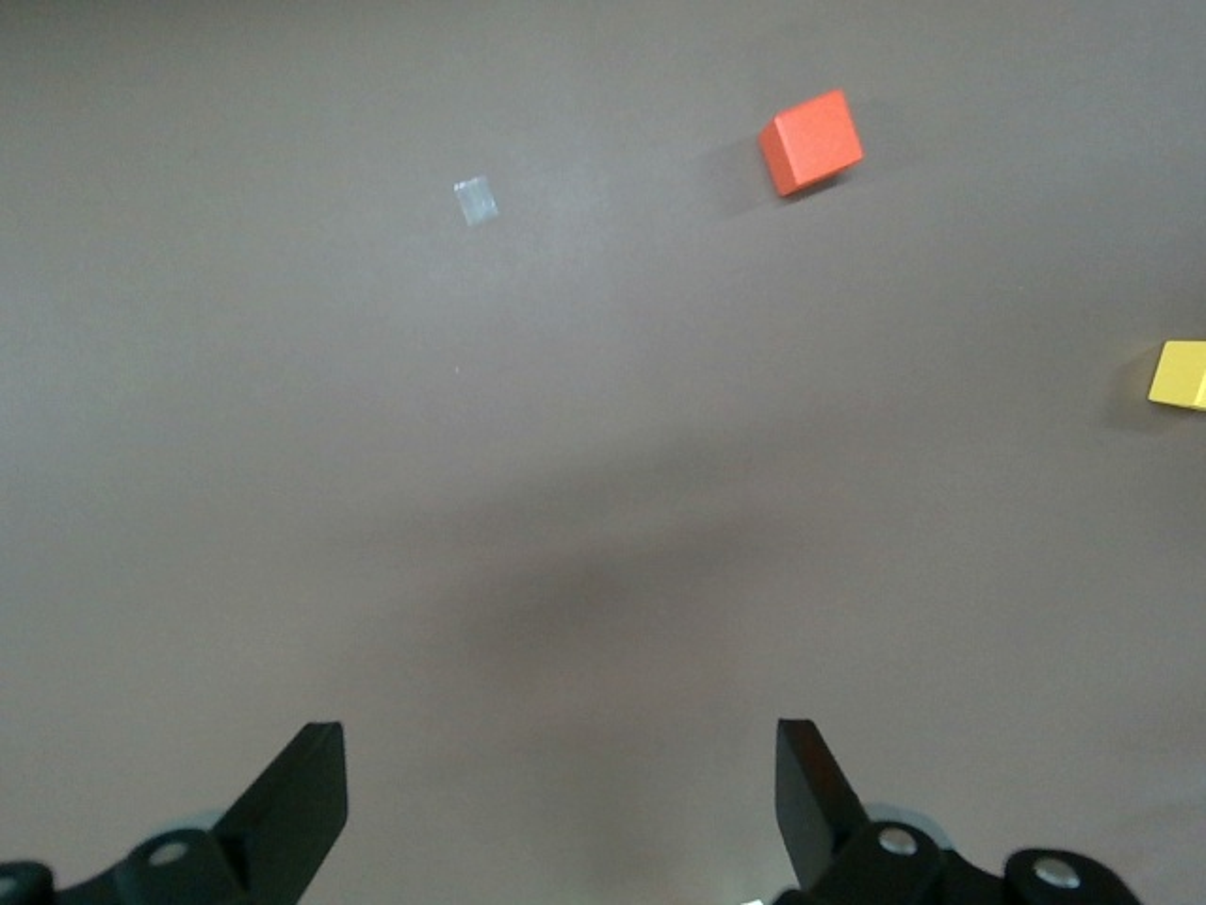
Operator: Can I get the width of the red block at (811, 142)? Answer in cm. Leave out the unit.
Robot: 6
